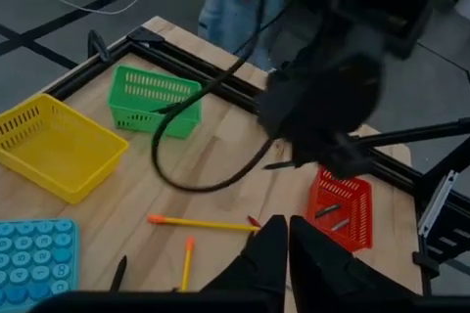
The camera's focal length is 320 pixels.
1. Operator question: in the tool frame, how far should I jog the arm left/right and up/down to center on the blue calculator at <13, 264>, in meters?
Move 0.288 m to the left and 0.153 m down.
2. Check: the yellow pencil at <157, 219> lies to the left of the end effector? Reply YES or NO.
YES
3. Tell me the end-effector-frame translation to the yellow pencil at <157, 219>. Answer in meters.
Using the gripper's own axes, the move from the fingertips to the yellow pencil at <157, 219> is 0.166 m to the left, 0.159 m down and 0.319 m forward.
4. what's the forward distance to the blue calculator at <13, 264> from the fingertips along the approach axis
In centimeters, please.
Roughly 19.8 cm ahead of the tips.
